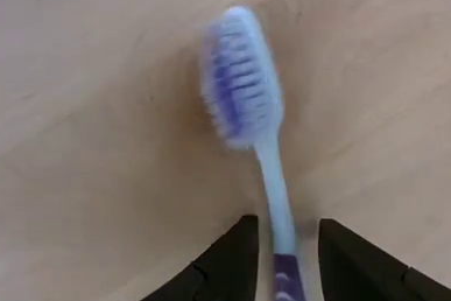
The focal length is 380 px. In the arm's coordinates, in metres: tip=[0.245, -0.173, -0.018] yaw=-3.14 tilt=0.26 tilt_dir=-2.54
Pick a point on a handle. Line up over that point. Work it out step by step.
Handle: at (279, 205)
Where the gripper would land: (286, 234)
Gap right in the picture ≈ -0.005 m
Gap up in the picture ≈ 0.011 m
Picture right, in the arm's axes = (cos(yaw), sin(yaw)) = (cos(-3.14), sin(-3.14)) = (-1.000, -0.002)
Picture up, in the arm's axes = (-sin(yaw), cos(yaw)) = (0.002, -1.000)
Move = gap right · picture right + gap up · picture up = -0.005 · (-1.000, -0.002) + 0.011 · (0.002, -1.000) = (0.005, -0.011) m
Goal = tip + move = (0.245, -0.173) + (0.005, -0.011) = (0.250, -0.184) m
Distance to move = √(0.005² + (-0.011)²) = 0.012 m
Already lined up (within 0.02 m)? 0.012 < 0.02, so yes
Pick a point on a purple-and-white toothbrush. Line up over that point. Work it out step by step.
Purple-and-white toothbrush: at (248, 83)
Where the gripper would land: (286, 234)
Gap right in the picture ≈ -0.014 m
Gap up in the picture ≈ 0.042 m
Picture right, in the arm's axes = (cos(yaw), sin(yaw)) = (cos(-3.14), sin(-3.14)) = (-1.000, -0.002)
Picture up, in the arm's axes = (-sin(yaw), cos(yaw)) = (0.002, -1.000)
Move = gap right · picture right + gap up · picture up = -0.014 · (-1.000, -0.002) + 0.042 · (0.002, -1.000) = (0.014, -0.042) m
Goal = tip + move = (0.245, -0.173) + (0.014, -0.042) = (0.259, -0.215) m
Distance to move = √(0.014² + (-0.042)²) = 0.044 m
Already lined up (within 0.02 m)? 0.044 ≥ 0.02, so no
